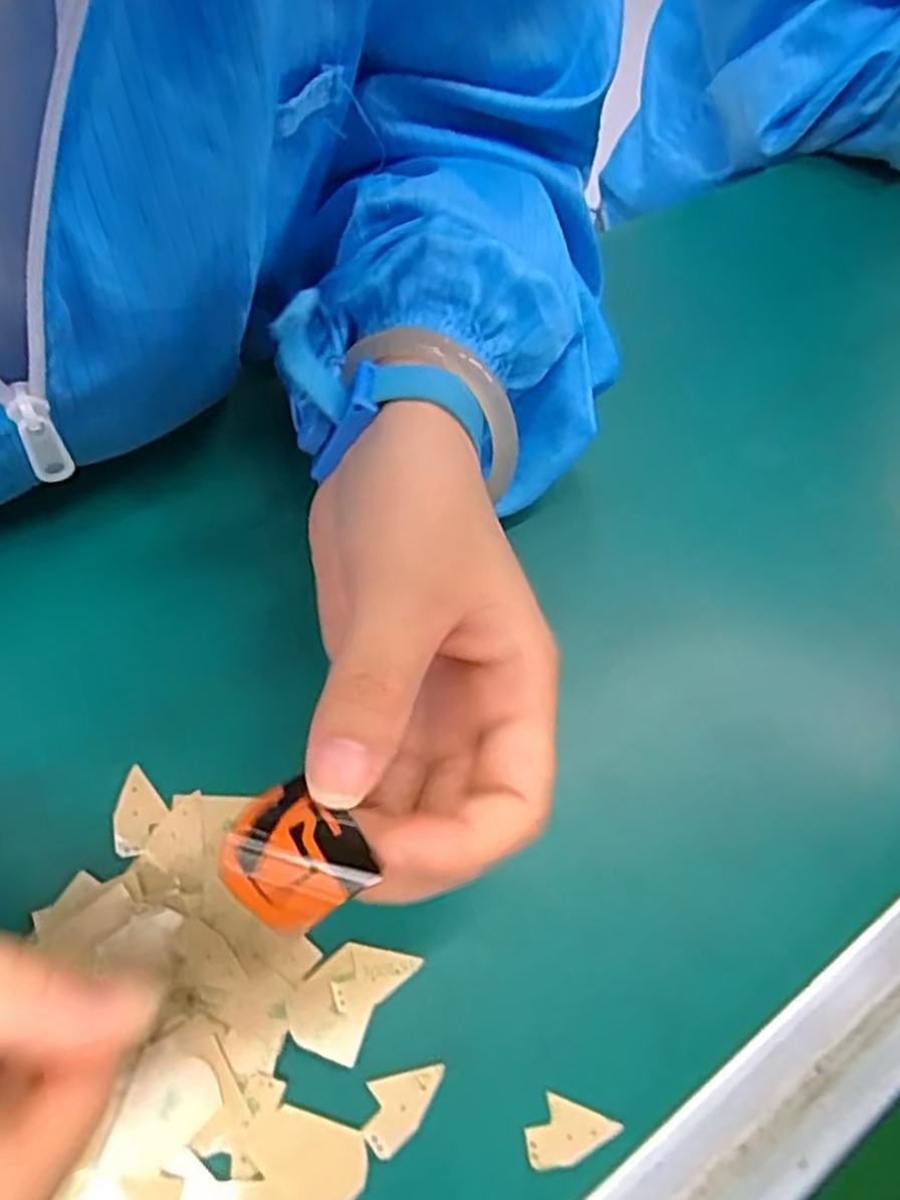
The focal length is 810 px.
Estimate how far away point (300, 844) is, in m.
0.158
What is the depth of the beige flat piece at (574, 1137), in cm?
22.4
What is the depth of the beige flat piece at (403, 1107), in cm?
22.3
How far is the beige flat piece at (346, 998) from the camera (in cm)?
23.3
